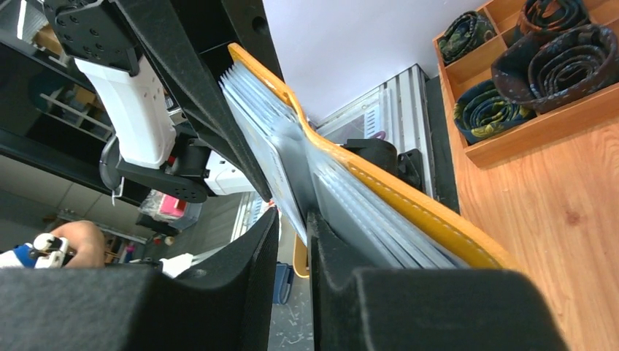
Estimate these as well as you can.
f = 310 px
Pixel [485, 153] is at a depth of 0.404 m.
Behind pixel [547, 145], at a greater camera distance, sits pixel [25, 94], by 3.271 m.
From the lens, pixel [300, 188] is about 0.130 m away.
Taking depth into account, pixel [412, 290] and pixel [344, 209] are 0.069 m apart.
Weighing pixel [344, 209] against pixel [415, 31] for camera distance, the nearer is pixel [344, 209].
